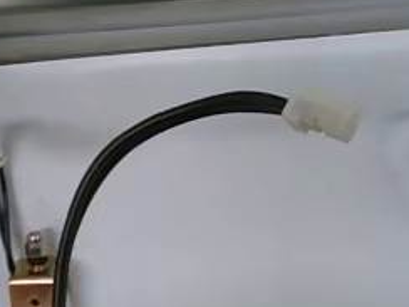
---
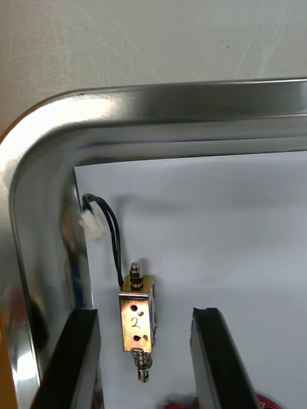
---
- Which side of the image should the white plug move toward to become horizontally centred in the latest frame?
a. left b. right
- b
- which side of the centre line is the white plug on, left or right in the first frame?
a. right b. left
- a
